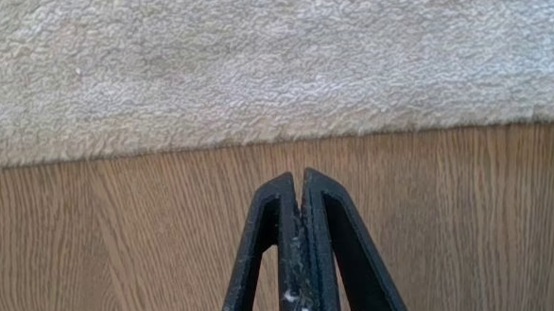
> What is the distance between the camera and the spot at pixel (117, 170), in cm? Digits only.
45.3
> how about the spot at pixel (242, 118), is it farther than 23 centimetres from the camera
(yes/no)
Yes.
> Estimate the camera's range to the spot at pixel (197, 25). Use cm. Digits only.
41.2
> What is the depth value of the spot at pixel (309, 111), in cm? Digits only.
42.9
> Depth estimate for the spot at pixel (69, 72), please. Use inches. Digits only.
16.6
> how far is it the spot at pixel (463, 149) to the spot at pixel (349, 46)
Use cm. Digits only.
11.4
